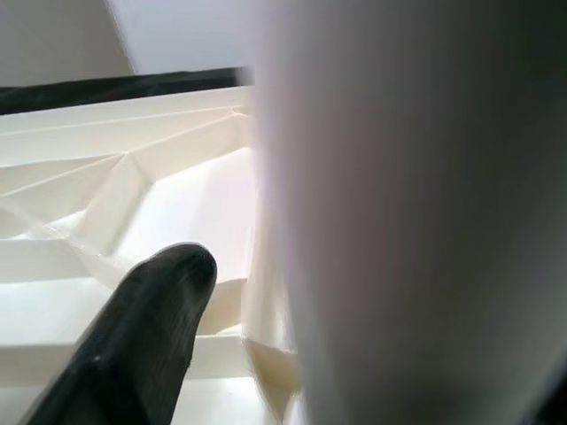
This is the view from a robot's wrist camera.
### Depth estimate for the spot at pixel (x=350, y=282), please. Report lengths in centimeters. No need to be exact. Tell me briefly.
7 cm or so.

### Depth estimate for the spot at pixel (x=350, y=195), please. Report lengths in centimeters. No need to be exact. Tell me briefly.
7 cm or so.

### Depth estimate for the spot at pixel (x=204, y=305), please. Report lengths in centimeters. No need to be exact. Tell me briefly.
9 cm or so.

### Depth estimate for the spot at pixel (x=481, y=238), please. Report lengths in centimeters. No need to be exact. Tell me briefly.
6 cm or so.

